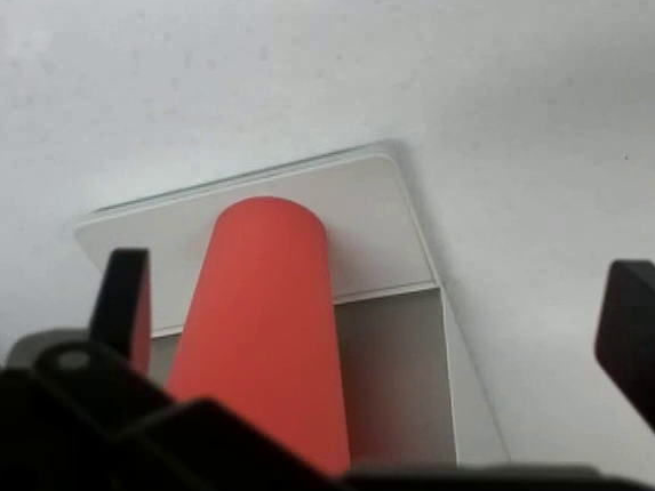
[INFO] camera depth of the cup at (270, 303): 36.5 cm.
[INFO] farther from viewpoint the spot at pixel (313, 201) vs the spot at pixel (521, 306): The spot at pixel (521, 306).
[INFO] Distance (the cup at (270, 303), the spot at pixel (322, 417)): 5.7 cm.
